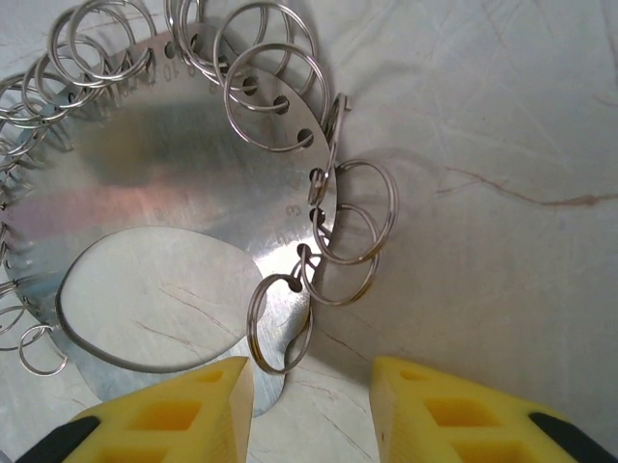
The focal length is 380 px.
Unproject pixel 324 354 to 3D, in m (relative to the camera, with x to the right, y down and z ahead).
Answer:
(0.005, 0.032, 0.099)

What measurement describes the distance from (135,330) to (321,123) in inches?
4.10

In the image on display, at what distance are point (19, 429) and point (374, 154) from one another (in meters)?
0.259

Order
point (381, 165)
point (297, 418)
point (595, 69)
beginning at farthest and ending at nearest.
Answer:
point (297, 418) → point (381, 165) → point (595, 69)

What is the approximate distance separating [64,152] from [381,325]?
125 mm

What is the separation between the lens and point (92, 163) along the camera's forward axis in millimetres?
129

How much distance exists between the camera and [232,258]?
4.22 inches

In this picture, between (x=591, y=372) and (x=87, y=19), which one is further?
(x=87, y=19)

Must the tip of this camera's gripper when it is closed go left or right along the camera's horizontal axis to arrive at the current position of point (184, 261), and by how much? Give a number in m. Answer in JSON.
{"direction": "left", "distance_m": 0.038}

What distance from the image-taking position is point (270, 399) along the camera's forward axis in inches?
4.42

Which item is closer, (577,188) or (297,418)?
(577,188)

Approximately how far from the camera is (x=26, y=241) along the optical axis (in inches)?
6.42

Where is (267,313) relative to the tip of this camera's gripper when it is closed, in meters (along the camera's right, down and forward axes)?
(-0.012, -0.013, 0.013)

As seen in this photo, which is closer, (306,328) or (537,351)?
(537,351)

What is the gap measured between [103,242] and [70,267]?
28mm

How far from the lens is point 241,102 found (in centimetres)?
9.3

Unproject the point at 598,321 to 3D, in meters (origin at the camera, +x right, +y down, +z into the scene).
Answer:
(0.053, 0.016, 0.068)

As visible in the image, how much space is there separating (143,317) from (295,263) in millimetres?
70

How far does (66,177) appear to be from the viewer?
138 millimetres

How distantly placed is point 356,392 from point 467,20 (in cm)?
8.6

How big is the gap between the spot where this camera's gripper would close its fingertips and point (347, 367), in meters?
0.010

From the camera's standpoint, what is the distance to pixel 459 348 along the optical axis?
0.081 m

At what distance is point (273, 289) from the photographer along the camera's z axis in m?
0.102

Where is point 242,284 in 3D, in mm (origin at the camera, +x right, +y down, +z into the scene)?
(-17, 15, 107)

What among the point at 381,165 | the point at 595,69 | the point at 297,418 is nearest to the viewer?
the point at 595,69

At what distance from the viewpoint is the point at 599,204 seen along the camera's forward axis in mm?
64

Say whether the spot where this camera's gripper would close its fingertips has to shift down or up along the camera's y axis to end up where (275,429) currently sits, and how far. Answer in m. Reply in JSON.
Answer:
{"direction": "down", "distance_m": 0.025}
